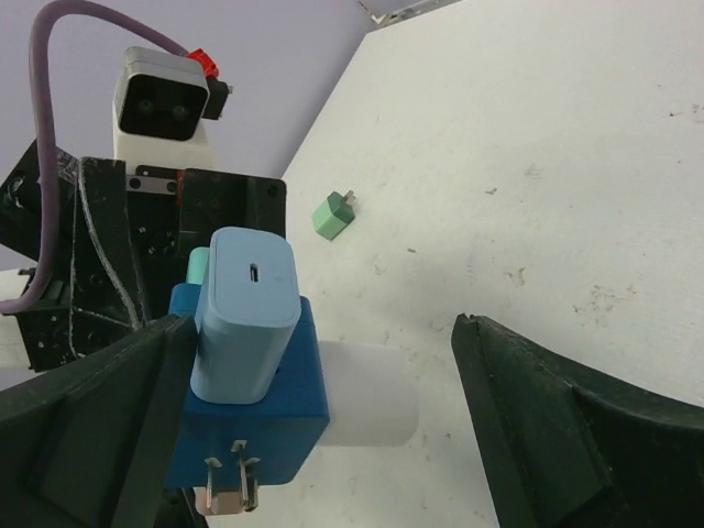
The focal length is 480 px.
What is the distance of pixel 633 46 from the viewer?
392 mm

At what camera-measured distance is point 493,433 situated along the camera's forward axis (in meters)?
0.12

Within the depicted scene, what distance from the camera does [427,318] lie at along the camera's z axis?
410 millimetres

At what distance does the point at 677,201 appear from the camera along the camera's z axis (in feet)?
1.00

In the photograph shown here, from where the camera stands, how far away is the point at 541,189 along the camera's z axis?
0.39 meters

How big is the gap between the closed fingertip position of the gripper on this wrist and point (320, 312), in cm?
37.9

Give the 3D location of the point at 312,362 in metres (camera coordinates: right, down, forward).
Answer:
(-0.015, 0.036, 0.176)

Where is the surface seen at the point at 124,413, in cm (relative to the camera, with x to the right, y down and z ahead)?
(-4.7, 3.1, 9.7)

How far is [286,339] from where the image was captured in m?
0.14

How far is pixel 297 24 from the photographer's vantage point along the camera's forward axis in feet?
2.56

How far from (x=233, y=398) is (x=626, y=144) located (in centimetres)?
33.6

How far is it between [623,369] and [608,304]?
4.3 centimetres

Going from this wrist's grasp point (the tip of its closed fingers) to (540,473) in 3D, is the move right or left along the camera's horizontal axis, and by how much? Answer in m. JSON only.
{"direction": "right", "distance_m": 0.045}

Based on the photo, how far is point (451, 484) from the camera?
0.32 meters

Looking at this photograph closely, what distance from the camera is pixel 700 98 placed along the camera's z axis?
32.8 cm

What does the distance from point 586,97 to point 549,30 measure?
123mm

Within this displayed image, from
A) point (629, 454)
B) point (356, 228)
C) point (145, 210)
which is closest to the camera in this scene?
point (629, 454)

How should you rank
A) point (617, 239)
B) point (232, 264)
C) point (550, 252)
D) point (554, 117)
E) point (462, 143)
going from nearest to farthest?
point (232, 264) < point (617, 239) < point (550, 252) < point (554, 117) < point (462, 143)

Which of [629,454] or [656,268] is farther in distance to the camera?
[656,268]

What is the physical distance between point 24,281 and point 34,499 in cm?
33.2

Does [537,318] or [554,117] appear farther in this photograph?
[554,117]

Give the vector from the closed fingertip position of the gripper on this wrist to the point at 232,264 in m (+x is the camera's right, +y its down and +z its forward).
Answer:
(-0.028, -0.018, -0.002)

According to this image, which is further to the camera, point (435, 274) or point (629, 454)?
point (435, 274)

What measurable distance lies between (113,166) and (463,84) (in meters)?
0.42

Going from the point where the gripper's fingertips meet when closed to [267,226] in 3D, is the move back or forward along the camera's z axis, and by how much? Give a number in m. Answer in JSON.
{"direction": "forward", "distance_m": 0.128}

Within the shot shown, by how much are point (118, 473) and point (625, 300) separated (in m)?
0.30

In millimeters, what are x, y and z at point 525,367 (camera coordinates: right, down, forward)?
(35, 21, 99)
